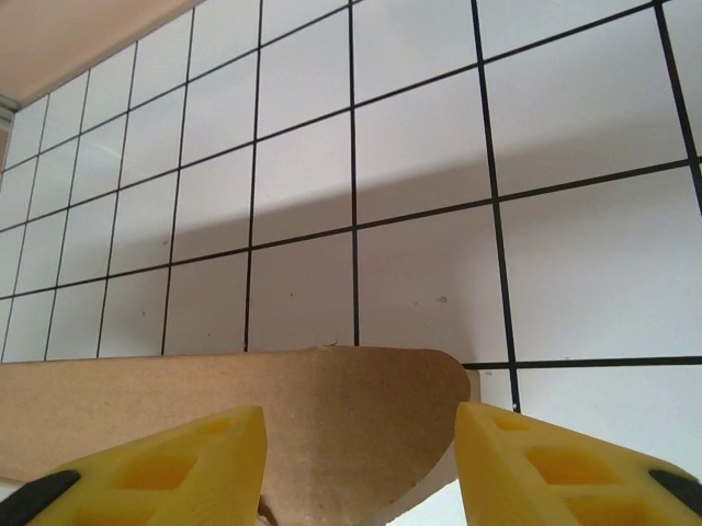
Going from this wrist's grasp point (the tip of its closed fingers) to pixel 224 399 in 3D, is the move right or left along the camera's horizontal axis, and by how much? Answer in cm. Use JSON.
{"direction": "left", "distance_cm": 4.6}

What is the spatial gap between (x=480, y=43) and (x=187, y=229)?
0.29m

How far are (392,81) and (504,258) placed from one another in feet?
0.53

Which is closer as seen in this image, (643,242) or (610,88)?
(643,242)

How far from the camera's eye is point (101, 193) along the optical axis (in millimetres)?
496

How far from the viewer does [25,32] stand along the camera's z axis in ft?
1.85

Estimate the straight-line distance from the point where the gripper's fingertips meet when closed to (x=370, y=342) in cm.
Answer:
19.7

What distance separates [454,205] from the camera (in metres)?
0.28

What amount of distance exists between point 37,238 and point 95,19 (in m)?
0.29

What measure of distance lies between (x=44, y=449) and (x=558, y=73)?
335mm

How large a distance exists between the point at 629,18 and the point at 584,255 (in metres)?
0.14

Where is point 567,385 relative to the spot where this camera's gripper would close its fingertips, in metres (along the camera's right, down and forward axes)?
(0.113, 0.028, 0.135)

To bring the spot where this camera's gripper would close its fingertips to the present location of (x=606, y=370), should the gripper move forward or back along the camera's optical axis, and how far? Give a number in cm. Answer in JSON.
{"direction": "forward", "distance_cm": 12.7}

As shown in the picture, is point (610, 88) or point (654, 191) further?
point (610, 88)

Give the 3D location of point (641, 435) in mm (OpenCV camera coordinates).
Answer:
(140, 81, 207)

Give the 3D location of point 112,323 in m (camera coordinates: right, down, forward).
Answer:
(-0.241, 0.057, 0.435)

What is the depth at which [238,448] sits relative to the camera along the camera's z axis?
76 mm

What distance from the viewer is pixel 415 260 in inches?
11.27

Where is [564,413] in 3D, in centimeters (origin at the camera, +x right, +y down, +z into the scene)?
(11.2, 7.7, 22.5)

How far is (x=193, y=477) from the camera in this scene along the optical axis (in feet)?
0.21

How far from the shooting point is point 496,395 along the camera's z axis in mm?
244

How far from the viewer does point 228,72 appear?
1.393 ft

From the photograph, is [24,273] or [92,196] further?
[24,273]

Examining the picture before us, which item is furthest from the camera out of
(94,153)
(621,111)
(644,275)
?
(94,153)

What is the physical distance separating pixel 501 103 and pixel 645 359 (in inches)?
6.79

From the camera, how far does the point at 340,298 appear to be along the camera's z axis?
308mm

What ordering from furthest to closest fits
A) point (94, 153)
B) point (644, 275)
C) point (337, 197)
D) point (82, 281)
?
point (94, 153) → point (82, 281) → point (337, 197) → point (644, 275)
